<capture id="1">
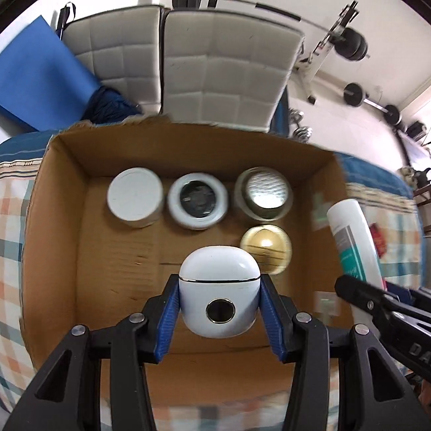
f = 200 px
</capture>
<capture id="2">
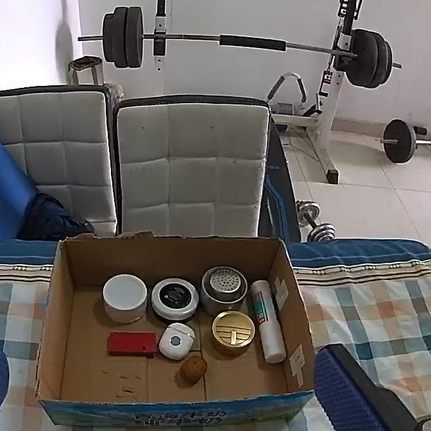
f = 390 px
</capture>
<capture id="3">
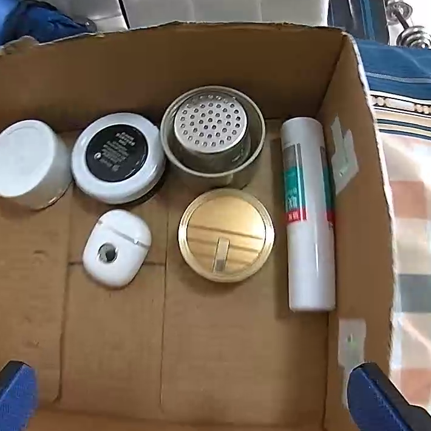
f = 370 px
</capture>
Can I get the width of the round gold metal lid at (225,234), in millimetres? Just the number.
63
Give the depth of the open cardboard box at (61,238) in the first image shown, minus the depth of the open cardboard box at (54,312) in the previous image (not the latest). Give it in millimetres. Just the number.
-320
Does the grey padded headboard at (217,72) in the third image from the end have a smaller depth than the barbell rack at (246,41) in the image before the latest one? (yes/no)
yes
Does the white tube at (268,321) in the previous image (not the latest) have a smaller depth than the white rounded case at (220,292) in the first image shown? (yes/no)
no
